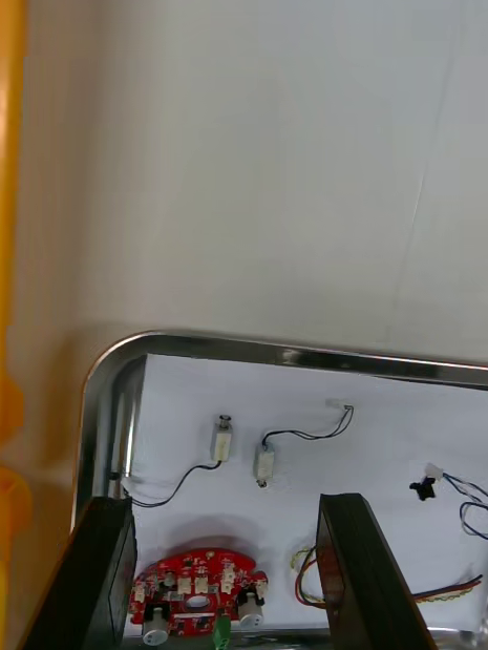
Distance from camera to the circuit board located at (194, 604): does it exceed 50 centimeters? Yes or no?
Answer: No.
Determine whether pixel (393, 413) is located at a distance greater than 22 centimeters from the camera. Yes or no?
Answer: Yes.
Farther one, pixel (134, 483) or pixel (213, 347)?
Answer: pixel (134, 483)
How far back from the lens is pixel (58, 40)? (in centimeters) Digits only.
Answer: 19.5
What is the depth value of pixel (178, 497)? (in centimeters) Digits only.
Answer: 26.6
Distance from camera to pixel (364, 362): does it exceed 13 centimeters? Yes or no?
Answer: Yes.
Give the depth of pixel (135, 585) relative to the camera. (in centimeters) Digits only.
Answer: 26.1
